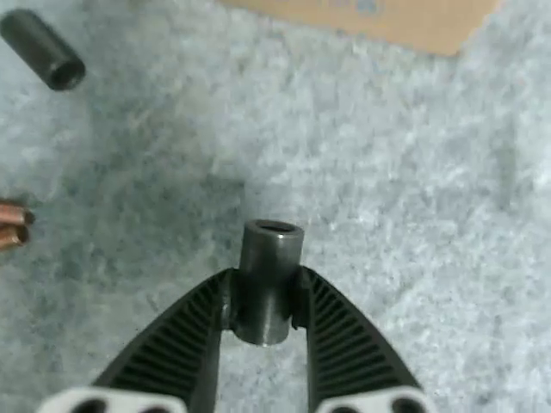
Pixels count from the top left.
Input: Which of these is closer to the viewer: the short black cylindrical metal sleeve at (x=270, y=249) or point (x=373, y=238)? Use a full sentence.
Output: For the short black cylindrical metal sleeve at (x=270, y=249) versus point (x=373, y=238), closer to the camera is the short black cylindrical metal sleeve at (x=270, y=249).
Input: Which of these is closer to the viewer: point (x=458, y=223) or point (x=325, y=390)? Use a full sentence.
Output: For point (x=458, y=223) versus point (x=325, y=390), closer to the camera is point (x=325, y=390).
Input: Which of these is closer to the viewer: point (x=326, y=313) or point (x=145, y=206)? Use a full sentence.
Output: For point (x=326, y=313) versus point (x=145, y=206), closer to the camera is point (x=326, y=313).
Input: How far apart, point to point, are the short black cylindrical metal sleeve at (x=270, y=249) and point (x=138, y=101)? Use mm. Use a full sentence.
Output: The distance of the short black cylindrical metal sleeve at (x=270, y=249) from point (x=138, y=101) is about 101mm.
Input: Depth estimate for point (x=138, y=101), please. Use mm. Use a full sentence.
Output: The depth of point (x=138, y=101) is 171mm.
